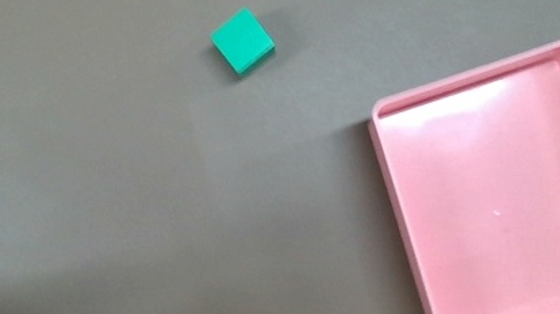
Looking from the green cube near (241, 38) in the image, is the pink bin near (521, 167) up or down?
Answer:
down
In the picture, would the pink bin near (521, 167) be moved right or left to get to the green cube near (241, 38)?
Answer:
left
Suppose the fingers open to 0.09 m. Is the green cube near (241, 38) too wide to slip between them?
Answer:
Nope.
